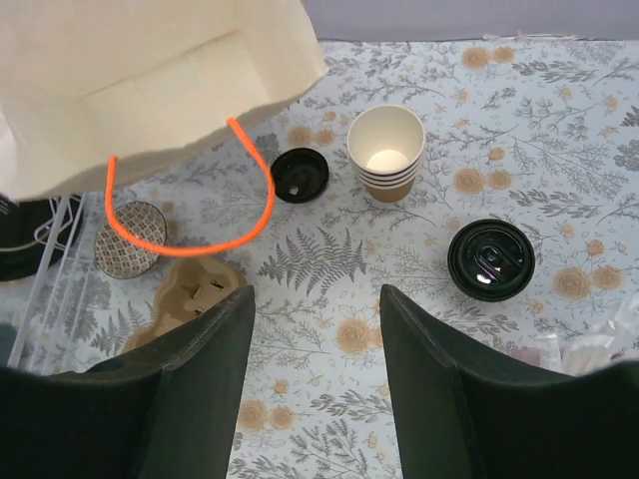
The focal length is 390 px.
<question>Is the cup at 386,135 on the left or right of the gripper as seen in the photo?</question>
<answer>Right.</answer>
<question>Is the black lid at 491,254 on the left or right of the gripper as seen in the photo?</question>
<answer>Right.</answer>
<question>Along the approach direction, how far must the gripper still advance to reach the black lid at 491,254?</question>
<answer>About 6.9 in.</answer>
